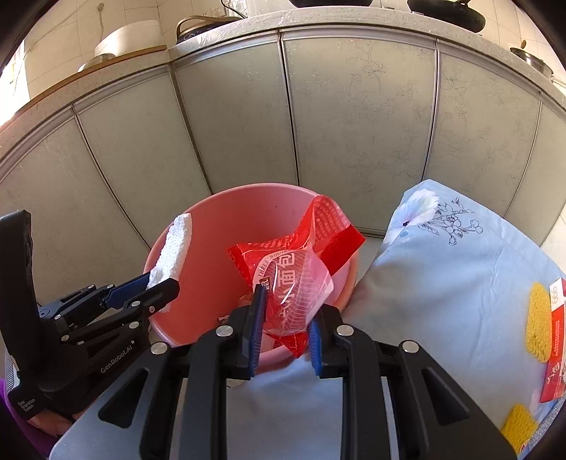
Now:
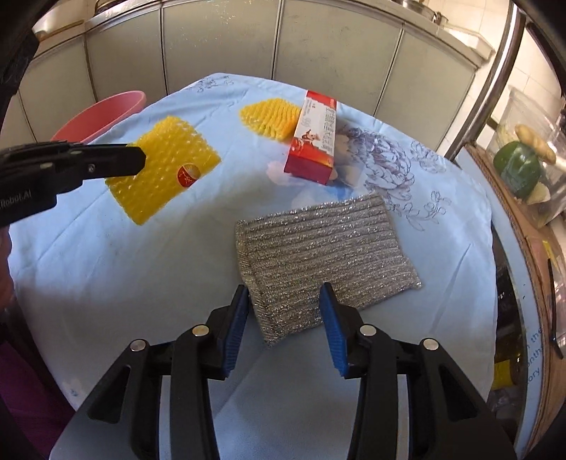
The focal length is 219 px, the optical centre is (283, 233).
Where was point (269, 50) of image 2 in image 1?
[426, 121]
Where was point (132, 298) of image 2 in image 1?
out of view
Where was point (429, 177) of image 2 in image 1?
out of view
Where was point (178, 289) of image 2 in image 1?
out of view
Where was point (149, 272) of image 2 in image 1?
out of view
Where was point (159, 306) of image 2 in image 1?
out of view
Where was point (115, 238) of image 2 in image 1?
out of view
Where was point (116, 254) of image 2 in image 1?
out of view
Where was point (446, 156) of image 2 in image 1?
out of view
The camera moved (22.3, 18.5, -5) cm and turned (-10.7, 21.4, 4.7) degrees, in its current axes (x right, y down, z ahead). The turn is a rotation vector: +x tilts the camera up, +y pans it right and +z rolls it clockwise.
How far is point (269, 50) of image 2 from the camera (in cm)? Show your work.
Match in image 1: (426, 121)
Lens distortion: too large to triangulate
Estimated depth ≈ 51.1 cm
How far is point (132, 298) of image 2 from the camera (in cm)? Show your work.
Match in image 1: out of view, so can't triangulate
Estimated depth ≈ 11.4 cm
